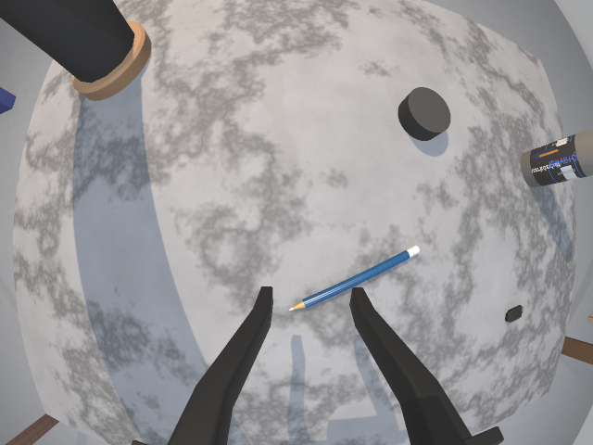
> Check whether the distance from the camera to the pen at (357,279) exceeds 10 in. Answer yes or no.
no
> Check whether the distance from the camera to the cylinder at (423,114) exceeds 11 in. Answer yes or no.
no
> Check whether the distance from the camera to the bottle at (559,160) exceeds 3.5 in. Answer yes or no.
yes
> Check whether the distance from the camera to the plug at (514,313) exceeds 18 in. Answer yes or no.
no
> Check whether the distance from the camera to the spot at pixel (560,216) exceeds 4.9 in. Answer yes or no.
yes
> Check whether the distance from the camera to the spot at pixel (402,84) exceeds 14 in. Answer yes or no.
no
